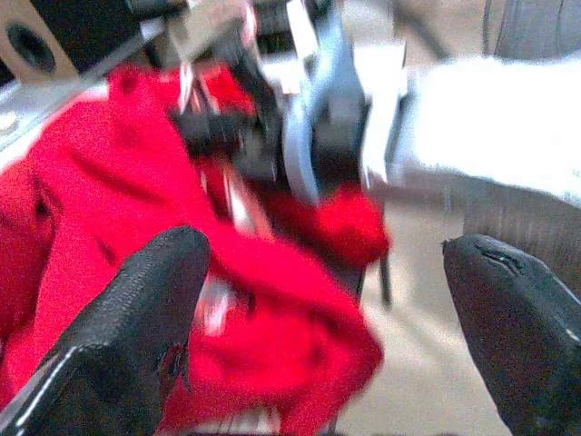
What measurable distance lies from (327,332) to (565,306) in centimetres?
13.6

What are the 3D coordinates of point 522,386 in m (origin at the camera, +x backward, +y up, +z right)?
(-0.068, -0.032, 0.042)

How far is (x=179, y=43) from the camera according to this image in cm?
102.7

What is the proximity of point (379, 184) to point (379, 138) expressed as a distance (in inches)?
0.77

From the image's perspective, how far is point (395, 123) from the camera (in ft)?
0.517

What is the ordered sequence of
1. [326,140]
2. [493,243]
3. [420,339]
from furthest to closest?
[420,339]
[326,140]
[493,243]

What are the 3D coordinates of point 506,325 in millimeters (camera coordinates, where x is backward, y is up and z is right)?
(-73, -22, 42)

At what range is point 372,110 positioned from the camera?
165 millimetres

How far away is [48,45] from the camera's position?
2.615 feet

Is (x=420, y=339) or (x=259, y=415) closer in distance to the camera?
(x=259, y=415)

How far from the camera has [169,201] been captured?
0.201 m

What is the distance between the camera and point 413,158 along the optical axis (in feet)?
0.481

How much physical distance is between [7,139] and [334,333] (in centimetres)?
78.7

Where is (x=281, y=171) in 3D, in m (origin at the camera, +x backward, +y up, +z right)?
(-0.191, 0.024, -0.006)

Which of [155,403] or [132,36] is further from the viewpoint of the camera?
[132,36]

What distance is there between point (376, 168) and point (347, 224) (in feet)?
0.389

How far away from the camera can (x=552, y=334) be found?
0.198ft

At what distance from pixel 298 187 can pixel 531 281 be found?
0.401 ft

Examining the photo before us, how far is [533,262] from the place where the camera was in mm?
77

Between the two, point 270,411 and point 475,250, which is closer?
point 475,250

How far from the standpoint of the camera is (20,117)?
756 mm

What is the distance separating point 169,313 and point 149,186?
0.145 m

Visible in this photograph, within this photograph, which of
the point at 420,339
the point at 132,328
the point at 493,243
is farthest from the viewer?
the point at 420,339
